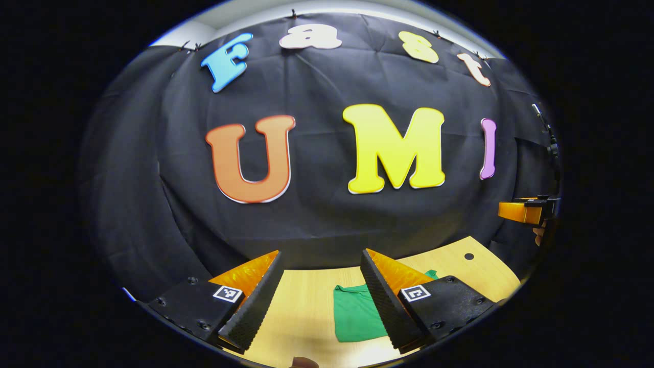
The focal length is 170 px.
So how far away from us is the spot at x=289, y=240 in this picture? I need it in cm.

That's 53.3 cm.

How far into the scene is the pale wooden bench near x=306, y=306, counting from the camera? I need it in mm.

392 mm or so.

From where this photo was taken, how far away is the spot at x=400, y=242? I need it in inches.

About 21.9 in from the camera.

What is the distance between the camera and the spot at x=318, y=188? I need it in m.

Maybe 0.498 m.

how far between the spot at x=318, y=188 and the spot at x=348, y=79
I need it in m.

The distance is about 0.427 m.

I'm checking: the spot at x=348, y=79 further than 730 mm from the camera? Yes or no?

no

